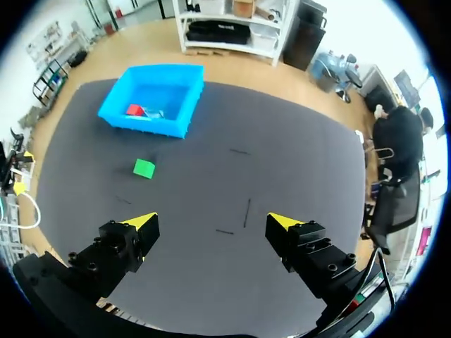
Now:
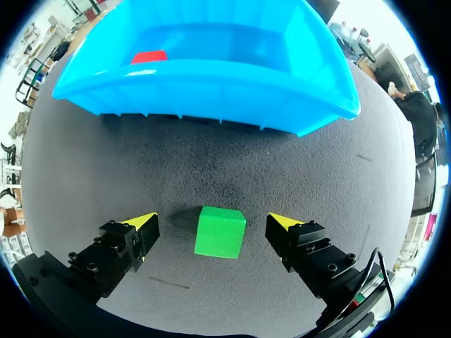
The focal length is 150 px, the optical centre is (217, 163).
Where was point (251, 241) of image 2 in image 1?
[158, 180]
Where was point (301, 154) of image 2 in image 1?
[184, 147]
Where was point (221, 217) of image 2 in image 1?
[144, 161]
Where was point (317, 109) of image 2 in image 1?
[172, 126]
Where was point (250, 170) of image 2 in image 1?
[162, 152]
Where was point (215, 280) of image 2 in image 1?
[142, 199]
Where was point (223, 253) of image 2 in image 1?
[142, 174]
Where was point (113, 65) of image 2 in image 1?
[122, 105]
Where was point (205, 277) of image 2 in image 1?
[139, 196]
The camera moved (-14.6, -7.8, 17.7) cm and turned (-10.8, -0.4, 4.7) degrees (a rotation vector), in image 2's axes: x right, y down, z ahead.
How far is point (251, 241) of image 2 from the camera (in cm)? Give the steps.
In image 1: (158, 180)
Lens distortion: too large to triangulate
Depth by eye ~ 11.3 cm
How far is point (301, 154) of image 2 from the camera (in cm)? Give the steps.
In image 1: (184, 147)
Lens distortion: too large to triangulate
Depth by eye ~ 11.9 cm
